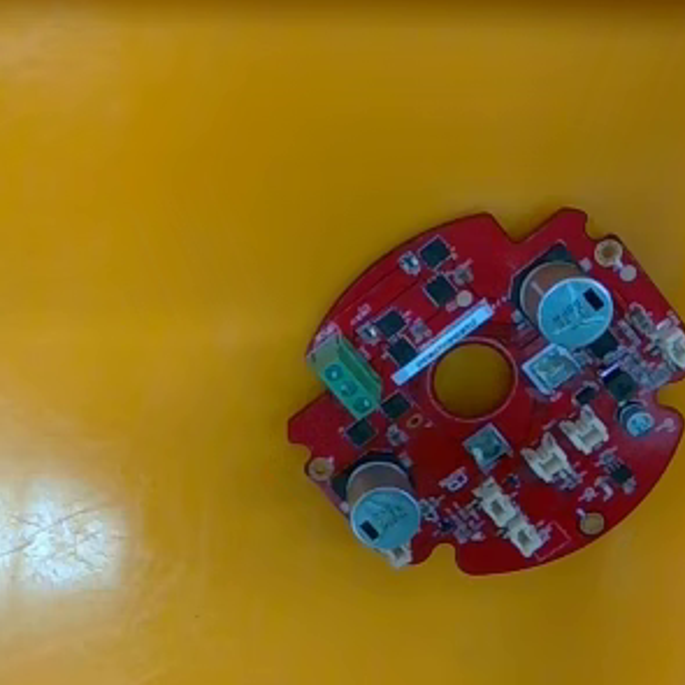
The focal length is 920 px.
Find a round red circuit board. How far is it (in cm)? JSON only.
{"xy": [488, 395], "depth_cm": 22.0}
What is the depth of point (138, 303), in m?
0.21
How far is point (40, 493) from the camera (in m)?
0.23
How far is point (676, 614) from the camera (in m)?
0.26
